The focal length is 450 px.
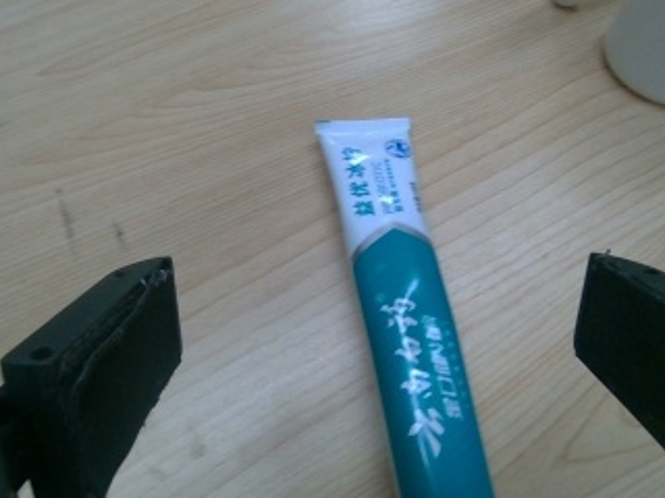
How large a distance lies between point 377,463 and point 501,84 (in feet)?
0.637

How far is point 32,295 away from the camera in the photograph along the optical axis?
0.191 m

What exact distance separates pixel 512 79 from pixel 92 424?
244mm

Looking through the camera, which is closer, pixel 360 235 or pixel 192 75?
pixel 360 235

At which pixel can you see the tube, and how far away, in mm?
(404, 320), 162 mm

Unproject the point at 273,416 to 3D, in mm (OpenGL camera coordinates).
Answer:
(-22, -63, -169)

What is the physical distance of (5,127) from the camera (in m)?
0.230

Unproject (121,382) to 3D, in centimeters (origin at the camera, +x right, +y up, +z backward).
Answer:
(-3.3, -2.1, -6.9)

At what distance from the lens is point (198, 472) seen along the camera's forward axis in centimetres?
16.2

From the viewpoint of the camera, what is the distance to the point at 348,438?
0.544 feet

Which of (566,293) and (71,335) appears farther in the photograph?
(566,293)

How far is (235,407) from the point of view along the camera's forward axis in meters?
0.171

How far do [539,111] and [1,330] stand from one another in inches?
10.56

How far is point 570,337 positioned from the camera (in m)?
0.179

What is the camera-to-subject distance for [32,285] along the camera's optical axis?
194 mm

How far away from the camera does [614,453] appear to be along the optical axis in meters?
0.162

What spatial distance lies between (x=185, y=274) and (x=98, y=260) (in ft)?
0.135

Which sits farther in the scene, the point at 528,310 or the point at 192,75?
the point at 192,75
